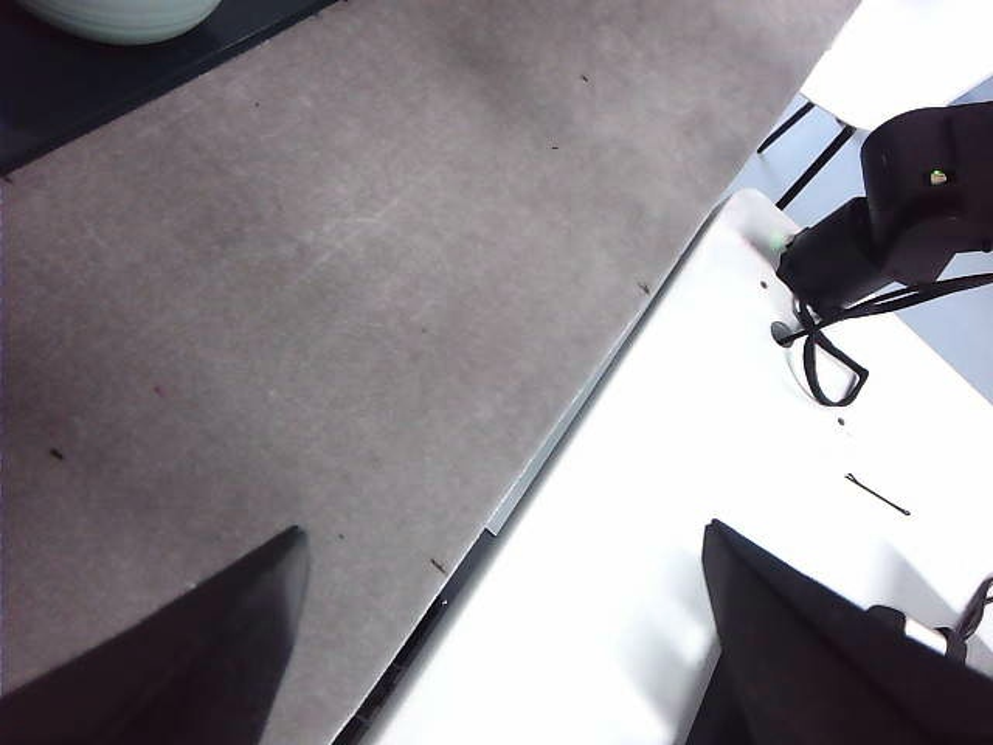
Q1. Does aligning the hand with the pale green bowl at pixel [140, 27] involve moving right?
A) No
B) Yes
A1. A

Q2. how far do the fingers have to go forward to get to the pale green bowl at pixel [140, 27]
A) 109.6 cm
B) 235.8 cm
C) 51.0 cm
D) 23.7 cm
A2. D

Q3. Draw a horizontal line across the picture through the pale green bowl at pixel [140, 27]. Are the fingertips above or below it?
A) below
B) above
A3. A

